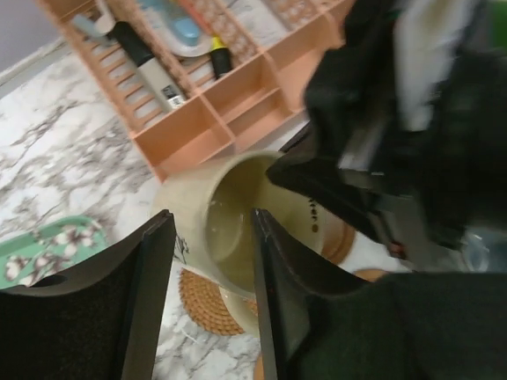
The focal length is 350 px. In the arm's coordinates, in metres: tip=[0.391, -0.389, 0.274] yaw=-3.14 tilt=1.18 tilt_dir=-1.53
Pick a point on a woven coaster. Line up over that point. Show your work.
Woven coaster: at (201, 296)
Where the gripper would land: (229, 243)
Gap right in the picture ≈ -0.042 m
Gap up in the picture ≈ -0.042 m
Picture right, in the arm's axes = (cos(yaw), sin(yaw)) = (cos(-3.14), sin(-3.14)) = (-1.000, -0.002)
Picture up, in the arm's axes = (-sin(yaw), cos(yaw)) = (0.002, -1.000)
Move = gap right · picture right + gap up · picture up = -0.042 · (-1.000, -0.002) + (-0.042) · (0.002, -1.000) = (0.042, 0.042) m
Goal = tip + move = (0.391, -0.389) + (0.042, 0.042) = (0.433, -0.347) m
Length of the move = √(0.042² + 0.042²) = 0.059 m
Lined up before moving (within 0.02 m)? 0.059 ≥ 0.02, so no
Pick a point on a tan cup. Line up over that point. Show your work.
Tan cup: at (231, 191)
Where the gripper would land: (229, 243)
Gap right in the picture ≈ 0.003 m
Gap up in the picture ≈ 0.034 m
Picture right, in the arm's axes = (cos(yaw), sin(yaw)) = (cos(-3.14), sin(-3.14)) = (-1.000, -0.002)
Picture up, in the arm's axes = (-sin(yaw), cos(yaw)) = (0.002, -1.000)
Move = gap right · picture right + gap up · picture up = 0.003 · (-1.000, -0.002) + 0.034 · (0.002, -1.000) = (-0.003, -0.034) m
Goal = tip + move = (0.391, -0.389) + (-0.003, -0.034) = (0.388, -0.423) m
Length of the move = √((-0.003)² + (-0.034)²) = 0.034 m
Lined up before moving (within 0.02 m)? 0.034 ≥ 0.02, so no
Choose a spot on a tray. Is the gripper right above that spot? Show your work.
Tray: at (34, 256)
Where the gripper would land: (229, 243)
Gap right in the picture ≈ -0.242 m
Gap up in the picture ≈ 0.002 m
Picture right, in the arm's axes = (cos(yaw), sin(yaw)) = (cos(-3.14), sin(-3.14)) = (-1.000, -0.002)
Picture up, in the arm's axes = (-sin(yaw), cos(yaw)) = (0.002, -1.000)
Move = gap right · picture right + gap up · picture up = -0.242 · (-1.000, -0.002) + 0.002 · (0.002, -1.000) = (0.242, -0.002) m
Goal = tip + move = (0.391, -0.389) + (0.242, -0.002) = (0.633, -0.391) m
Length of the move = √(0.242² + (-0.002)²) = 0.242 m
Lined up (within 0.02 m)? 0.242 ≥ 0.02, so no
